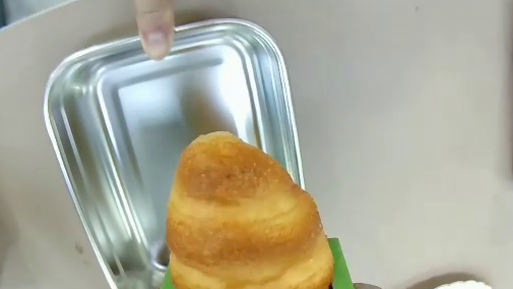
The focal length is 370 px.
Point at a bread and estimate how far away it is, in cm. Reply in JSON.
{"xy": [253, 263], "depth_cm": 9.9}
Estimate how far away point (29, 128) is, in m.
0.232
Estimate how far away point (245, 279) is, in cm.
10.0
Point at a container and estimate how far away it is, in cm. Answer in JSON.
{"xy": [124, 111], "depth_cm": 22.7}
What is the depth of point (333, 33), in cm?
22.4
